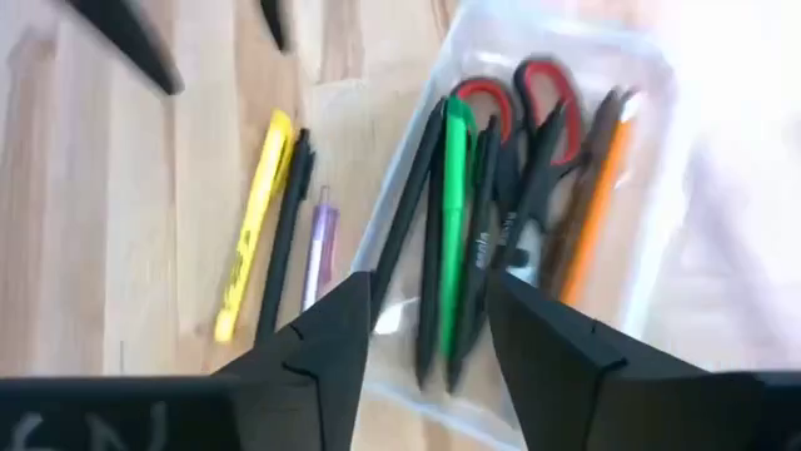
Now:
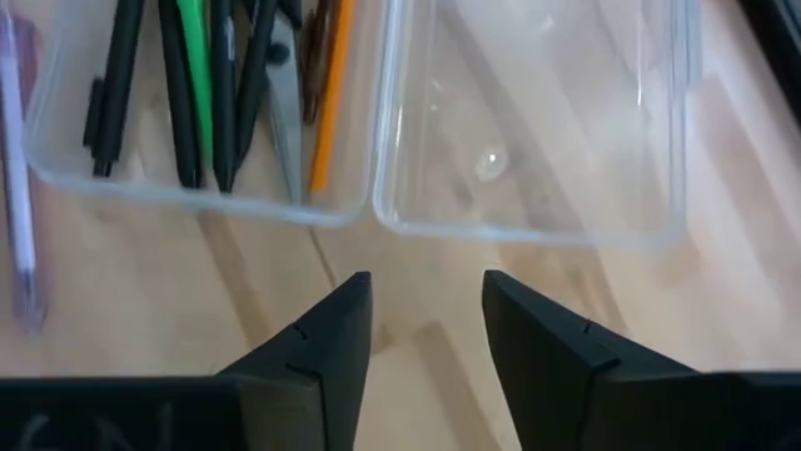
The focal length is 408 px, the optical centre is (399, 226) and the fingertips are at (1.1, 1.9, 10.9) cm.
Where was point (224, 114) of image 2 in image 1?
[465, 308]
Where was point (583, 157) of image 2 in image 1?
out of view
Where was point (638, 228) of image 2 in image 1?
out of view
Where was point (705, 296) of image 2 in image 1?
out of view
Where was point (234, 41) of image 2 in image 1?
[484, 251]
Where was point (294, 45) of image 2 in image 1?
[539, 256]
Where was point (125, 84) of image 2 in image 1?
[387, 281]
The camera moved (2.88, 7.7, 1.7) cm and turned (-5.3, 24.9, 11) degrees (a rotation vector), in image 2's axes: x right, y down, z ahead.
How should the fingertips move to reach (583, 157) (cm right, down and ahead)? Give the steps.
Same point in image 1: out of view, so can't triangulate
Depth by eye ≈ 24.7 cm
Right of the camera = (x - centre x) × depth / focal length = (583 - 399) × 24.7 / 408 = 11.1 cm
Down from the camera = (y - centre y) × depth / focal length = (157 - 226) × 24.7 / 408 = -4.2 cm
From the fingertips = (right, down, depth) - fingertips = (11.1, -4.2, 24.7) - (1.1, 1.9, 10.9) = (10.0, -6.1, 13.8) cm
Would the fingertips close on that exact spot? no
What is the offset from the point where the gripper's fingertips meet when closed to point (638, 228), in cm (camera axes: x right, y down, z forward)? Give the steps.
Same point in image 1: out of view, so can't triangulate
Depth by eye ≈ 25.0 cm
Right of the camera ≈ 14.8 cm
Down from the camera ≈ 0.1 cm
From the fingertips = (right, down, depth) - fingertips = (14.8, 0.1, 25.0) - (1.1, 1.9, 10.9) = (13.7, -1.8, 14.1) cm
Would the fingertips close on that exact spot? no
